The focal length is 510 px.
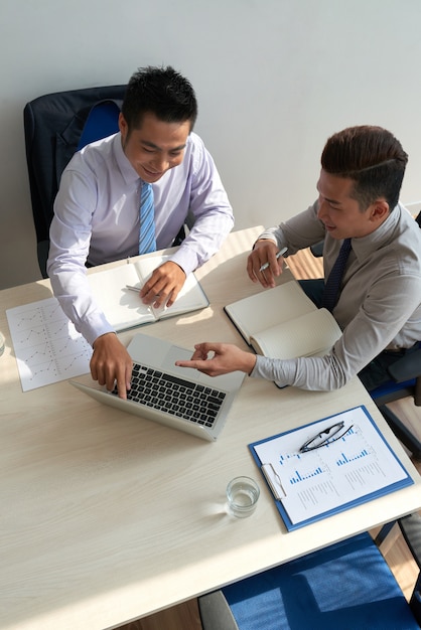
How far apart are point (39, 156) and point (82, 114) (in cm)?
20

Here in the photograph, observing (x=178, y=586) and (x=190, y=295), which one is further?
(x=190, y=295)

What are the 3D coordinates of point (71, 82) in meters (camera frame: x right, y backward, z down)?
(-0.49, -1.76, -0.81)

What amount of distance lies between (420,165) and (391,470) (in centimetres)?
209

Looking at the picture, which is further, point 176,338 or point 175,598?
point 176,338

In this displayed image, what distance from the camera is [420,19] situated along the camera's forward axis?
6.61 ft

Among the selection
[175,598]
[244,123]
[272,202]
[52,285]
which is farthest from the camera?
[272,202]

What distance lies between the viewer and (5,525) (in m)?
1.09

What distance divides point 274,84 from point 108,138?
838mm

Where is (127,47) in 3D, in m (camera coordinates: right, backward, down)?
(-0.29, -1.74, -0.92)

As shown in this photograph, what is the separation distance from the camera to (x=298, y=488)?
112 cm

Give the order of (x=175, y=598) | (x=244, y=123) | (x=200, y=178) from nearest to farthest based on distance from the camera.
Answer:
(x=175, y=598) → (x=200, y=178) → (x=244, y=123)

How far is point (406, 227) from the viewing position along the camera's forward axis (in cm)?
134

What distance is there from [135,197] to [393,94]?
54.7 inches

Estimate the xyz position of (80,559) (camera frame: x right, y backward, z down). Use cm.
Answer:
(-27, -104, 50)

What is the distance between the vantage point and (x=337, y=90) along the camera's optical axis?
2178mm

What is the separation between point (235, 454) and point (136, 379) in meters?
0.31

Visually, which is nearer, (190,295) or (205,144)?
(190,295)

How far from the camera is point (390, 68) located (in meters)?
2.17

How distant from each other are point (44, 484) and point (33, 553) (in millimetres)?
145

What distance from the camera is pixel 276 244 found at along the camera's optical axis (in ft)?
5.38

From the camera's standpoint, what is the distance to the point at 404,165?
4.06 ft

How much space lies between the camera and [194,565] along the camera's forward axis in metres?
1.03
